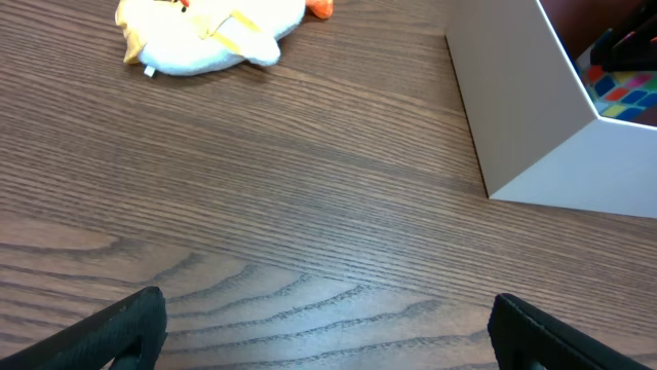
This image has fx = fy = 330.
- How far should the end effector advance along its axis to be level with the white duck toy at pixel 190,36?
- For the fingertips to be even with the white duck toy at pixel 190,36, the arm must advance 163 mm.
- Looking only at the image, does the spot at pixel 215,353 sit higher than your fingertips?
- No.
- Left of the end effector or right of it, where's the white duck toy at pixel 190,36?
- Relative to the gripper, the white duck toy at pixel 190,36 is on the left.
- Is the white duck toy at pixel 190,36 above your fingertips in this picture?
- Yes.
